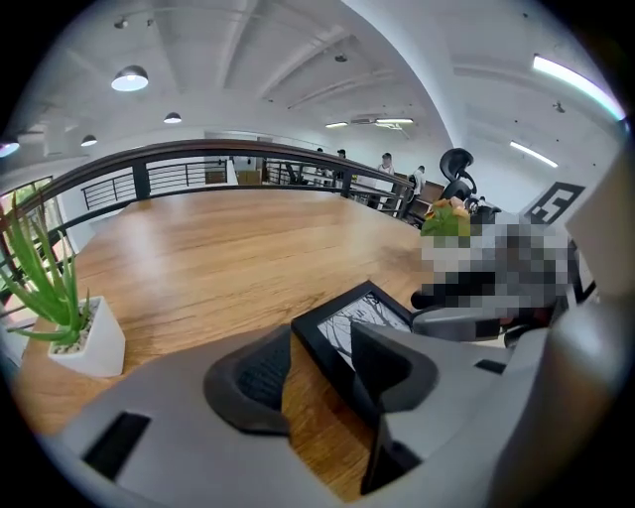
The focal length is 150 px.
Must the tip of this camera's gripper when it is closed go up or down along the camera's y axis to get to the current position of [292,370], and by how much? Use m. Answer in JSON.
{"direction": "down", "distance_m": 0.035}

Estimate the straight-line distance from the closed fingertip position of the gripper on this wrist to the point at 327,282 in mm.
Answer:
79

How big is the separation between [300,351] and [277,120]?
661.3 centimetres

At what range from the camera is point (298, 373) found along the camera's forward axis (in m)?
0.09

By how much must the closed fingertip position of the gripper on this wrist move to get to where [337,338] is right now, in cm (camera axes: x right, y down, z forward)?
(0.8, 1.6, 0.0)

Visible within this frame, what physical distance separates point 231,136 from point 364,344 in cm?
668.3

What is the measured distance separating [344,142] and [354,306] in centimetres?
629.4

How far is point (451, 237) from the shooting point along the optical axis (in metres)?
0.21

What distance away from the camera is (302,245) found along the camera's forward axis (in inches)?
10.05

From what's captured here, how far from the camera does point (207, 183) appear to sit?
13.283ft

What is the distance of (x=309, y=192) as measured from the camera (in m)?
0.74

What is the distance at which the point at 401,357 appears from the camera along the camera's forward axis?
49mm

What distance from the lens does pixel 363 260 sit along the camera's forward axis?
0.25m

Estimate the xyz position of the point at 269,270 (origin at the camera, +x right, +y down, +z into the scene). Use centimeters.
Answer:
(-6.2, 2.3, 18.6)

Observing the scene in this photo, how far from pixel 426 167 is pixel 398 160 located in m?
0.91

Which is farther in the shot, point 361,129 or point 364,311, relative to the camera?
point 361,129

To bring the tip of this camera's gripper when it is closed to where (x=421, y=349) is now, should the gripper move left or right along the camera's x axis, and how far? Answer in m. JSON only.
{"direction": "right", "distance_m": 0.035}

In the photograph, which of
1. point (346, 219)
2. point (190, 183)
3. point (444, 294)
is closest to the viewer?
point (444, 294)

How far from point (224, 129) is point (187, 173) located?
199.0 centimetres

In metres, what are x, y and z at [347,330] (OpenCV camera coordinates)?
(0.025, 0.066, 0.115)

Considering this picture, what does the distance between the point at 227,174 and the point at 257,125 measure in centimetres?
217.1

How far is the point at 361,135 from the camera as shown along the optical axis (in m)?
4.36

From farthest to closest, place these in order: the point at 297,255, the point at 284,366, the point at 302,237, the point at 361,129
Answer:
the point at 361,129
the point at 302,237
the point at 297,255
the point at 284,366

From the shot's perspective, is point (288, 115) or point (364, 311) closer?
point (364, 311)

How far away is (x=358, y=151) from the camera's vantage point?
182.05 inches

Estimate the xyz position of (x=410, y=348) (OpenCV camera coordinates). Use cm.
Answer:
(3.9, 4.1, 5.1)
